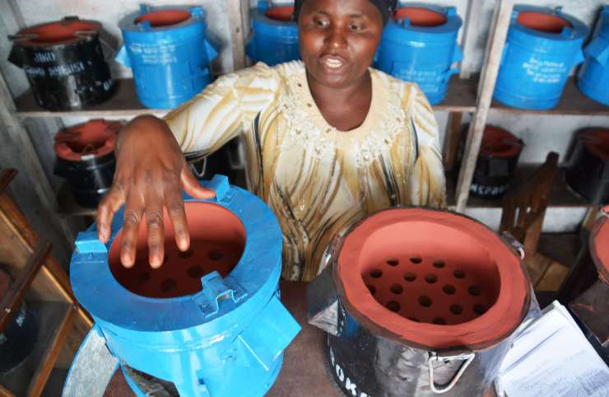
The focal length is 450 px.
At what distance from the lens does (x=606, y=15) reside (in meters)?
1.94

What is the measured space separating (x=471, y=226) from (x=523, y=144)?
5.86 ft

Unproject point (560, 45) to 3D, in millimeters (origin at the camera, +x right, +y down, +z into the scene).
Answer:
(1047, -623, 1819)

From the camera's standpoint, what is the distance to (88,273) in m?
0.67

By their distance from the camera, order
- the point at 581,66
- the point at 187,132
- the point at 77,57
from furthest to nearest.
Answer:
the point at 581,66, the point at 77,57, the point at 187,132

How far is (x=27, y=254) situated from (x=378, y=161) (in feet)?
4.15

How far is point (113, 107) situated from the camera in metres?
2.07

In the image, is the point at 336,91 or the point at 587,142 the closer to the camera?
the point at 336,91

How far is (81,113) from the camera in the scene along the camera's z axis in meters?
2.04

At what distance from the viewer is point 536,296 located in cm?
103

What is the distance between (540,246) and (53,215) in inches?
113

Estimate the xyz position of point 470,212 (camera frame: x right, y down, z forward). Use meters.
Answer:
(1.03, 0.08, 2.76)

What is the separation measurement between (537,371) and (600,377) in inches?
4.2

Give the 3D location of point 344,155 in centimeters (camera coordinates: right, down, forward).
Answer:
(12, -12, 129)

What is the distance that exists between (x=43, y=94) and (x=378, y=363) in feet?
6.48

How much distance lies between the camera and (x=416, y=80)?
1896 millimetres

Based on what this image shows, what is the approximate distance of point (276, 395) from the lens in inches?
32.4

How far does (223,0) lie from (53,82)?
2.82ft

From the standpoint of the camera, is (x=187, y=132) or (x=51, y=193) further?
(x=51, y=193)

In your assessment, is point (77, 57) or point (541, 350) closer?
point (541, 350)

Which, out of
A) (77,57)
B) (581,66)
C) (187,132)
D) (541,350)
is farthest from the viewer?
(581,66)

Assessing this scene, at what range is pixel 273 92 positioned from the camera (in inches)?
50.1

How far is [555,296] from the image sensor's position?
101cm
